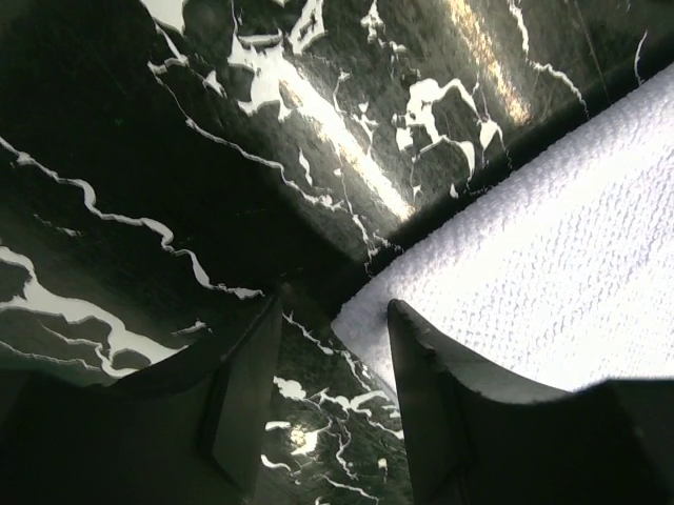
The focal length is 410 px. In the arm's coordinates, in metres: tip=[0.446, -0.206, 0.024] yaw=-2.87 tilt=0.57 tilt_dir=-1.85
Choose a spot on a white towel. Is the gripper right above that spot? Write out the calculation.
White towel: at (549, 278)
Spot straight below the gripper: (325, 297)
Offset right in the picture ~ 0.100 m
Offset up in the picture ~ -0.001 m
Picture right, in the arm's axes = (cos(yaw), sin(yaw)) = (cos(-2.87), sin(-2.87)) = (-0.963, -0.268)
Picture up, in the arm's axes = (-sin(yaw), cos(yaw)) = (0.268, -0.963)
Move = offset right * picture right + offset up * picture up = 0.100 * (-0.963, -0.268) + (-0.001) * (0.268, -0.963) = (-0.097, -0.026) m
New position = tip + move = (0.446, -0.206) + (-0.097, -0.026) = (0.349, -0.232) m
Distance to move = sqrt((-0.097)**2 + (-0.026)**2) = 0.100 m
Lined up (within 0.02 m)? 0.100 >= 0.02, so no
